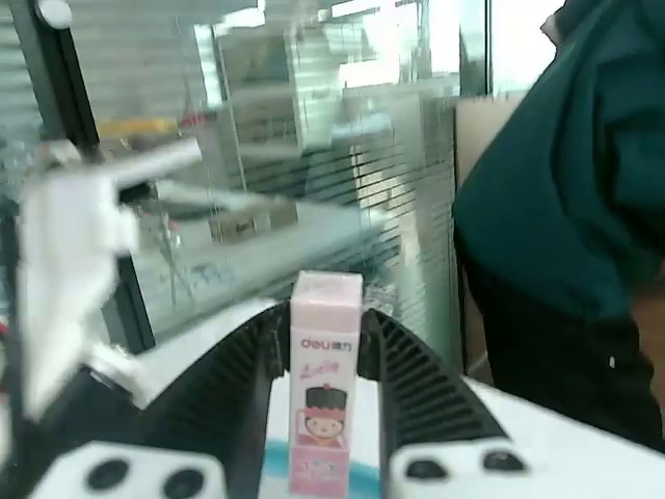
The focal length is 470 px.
Can you tell how far point (212, 81) is from the camera? Use metres. Return JSON. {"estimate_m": 0.707}
From this vantage point, how far off is point (293, 429)? Use metres. Return JSON. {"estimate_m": 0.135}
Quick one: depth of point (397, 343)? Use metres. Return JSON. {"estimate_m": 0.112}
Could you estimate how far point (109, 70) is from the camera? Use metres. Return JSON. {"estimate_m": 0.600}
From this vantage point, how far off is point (203, 305)? Use metres. Return JSON. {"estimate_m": 0.762}
Distance from camera to point (144, 123): does it exceed 0.8m? Return JSON. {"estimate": false}
